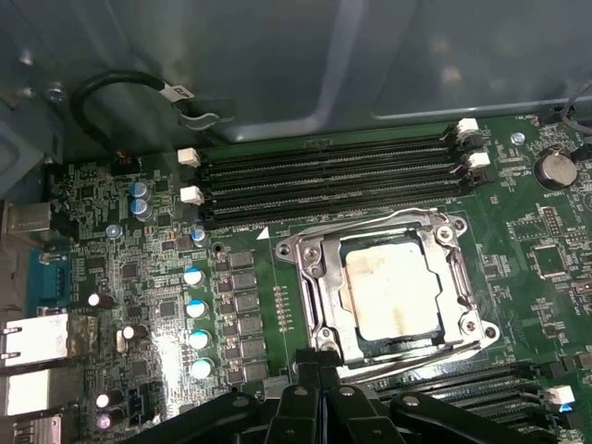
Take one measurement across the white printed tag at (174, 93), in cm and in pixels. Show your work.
True size: about 1.4 cm
Endpoints: (160, 92), (193, 95)
Apparent size = sqrt((193 - 160)^2 + (95 - 92)^2) = 33 px
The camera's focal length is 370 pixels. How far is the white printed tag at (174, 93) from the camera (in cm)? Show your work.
Distance from the camera = focal length * true size / apparent size = 370 * 1.4 / 33 = 15.7 cm
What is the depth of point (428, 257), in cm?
18.3
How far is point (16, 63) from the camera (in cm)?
12.3
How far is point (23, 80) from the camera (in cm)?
12.9
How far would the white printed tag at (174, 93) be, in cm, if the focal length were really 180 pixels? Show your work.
Distance from the camera = focal length * true size / apparent size = 180 * 1.4 / 33 = 7.6 cm
